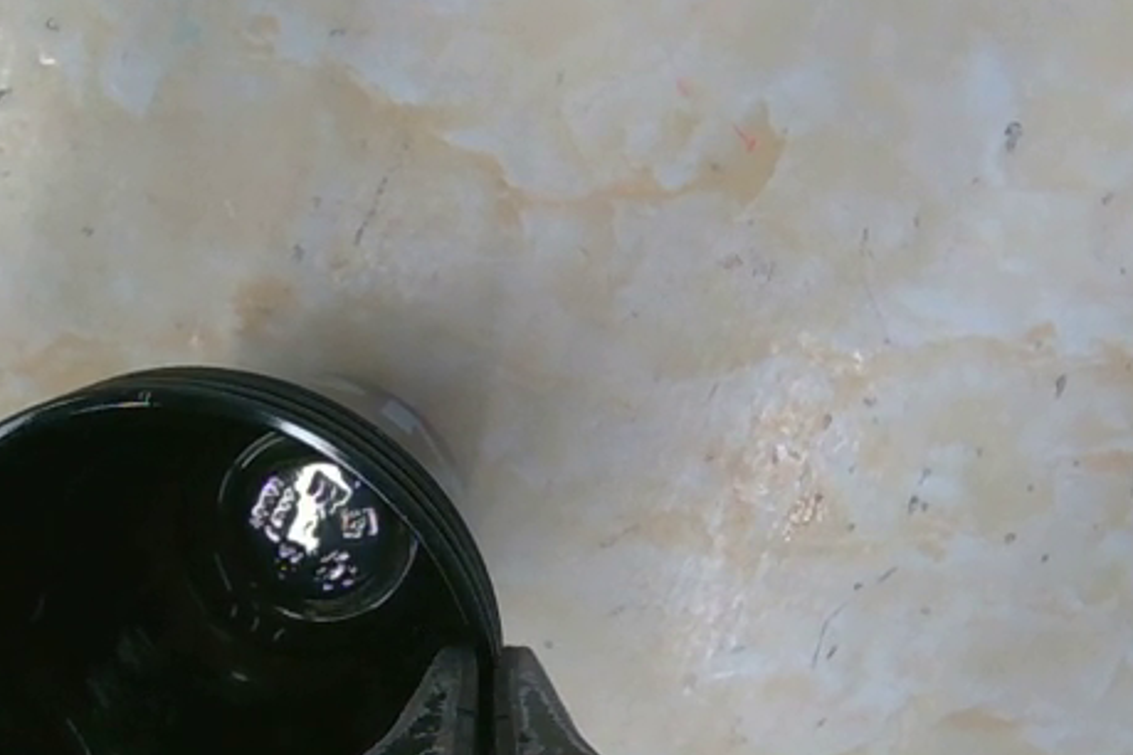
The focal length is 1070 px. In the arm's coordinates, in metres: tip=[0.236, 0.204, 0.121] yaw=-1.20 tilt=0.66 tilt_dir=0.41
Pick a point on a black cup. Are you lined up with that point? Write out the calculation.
Black cup: at (181, 583)
Spot straight below the gripper: (514, 512)
Error right in the image ≈ -0.065 m
Error up in the image ≈ -0.006 m
Image right, in the arm's axes = (cos(yaw), sin(yaw)) = (cos(-1.20), sin(-1.20)) = (0.362, -0.932)
Image up, in the arm's axes = (-sin(yaw), cos(yaw)) = (0.932, 0.362)
Move = error right * image right + error up * image up = -0.065 * (0.362, -0.932) + (-0.006) * (0.932, 0.362) = (-0.029, 0.058) m
Target = tip + move = (0.236, 0.204) + (-0.029, 0.058) = (0.207, 0.262) m
Distance to move = sqrt((-0.029)^2 + 0.058^2) = 0.065 m
Lined up (within 0.02 m)? 0.065 >= 0.02, so no
